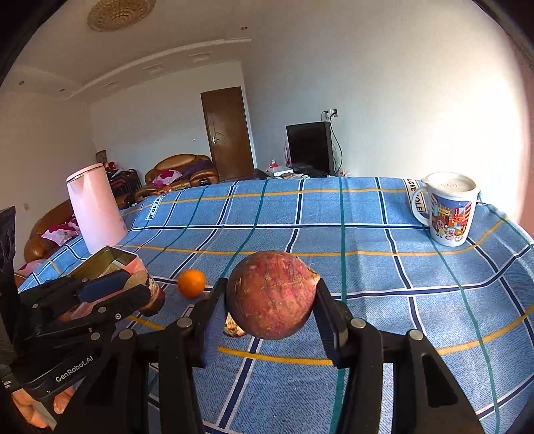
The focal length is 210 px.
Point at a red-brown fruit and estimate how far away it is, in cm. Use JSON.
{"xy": [271, 295], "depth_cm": 9.1}
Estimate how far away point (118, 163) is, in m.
3.357
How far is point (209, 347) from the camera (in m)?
0.068
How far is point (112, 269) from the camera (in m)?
0.304
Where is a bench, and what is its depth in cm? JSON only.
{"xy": [367, 267], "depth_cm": 23.1}
